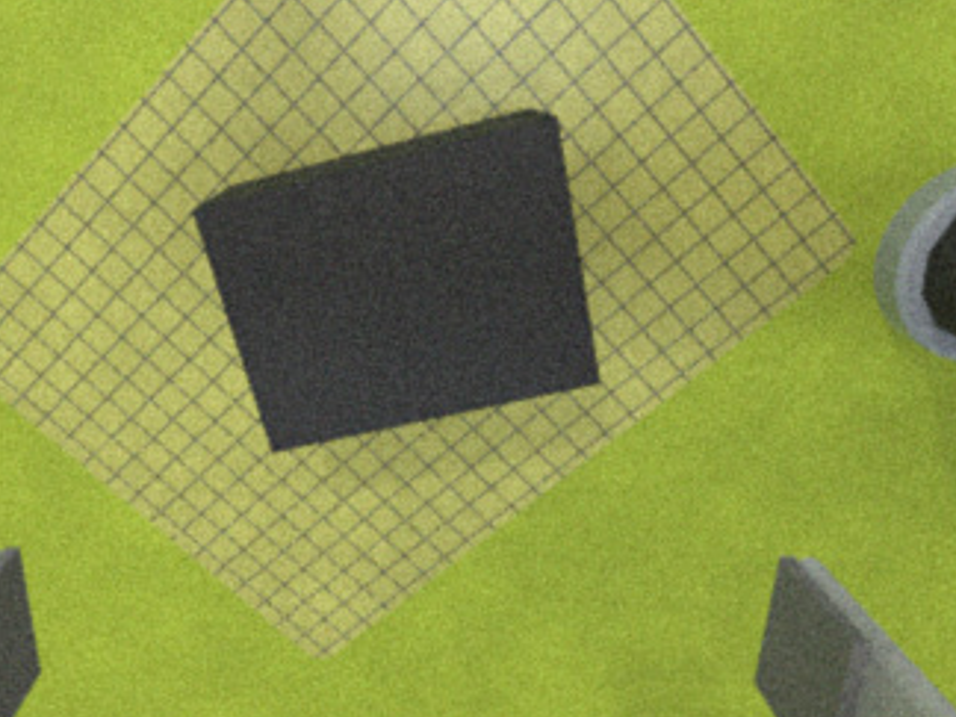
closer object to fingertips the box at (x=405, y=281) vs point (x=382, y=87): The box at (x=405, y=281)
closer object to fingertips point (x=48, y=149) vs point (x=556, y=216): Point (x=556, y=216)
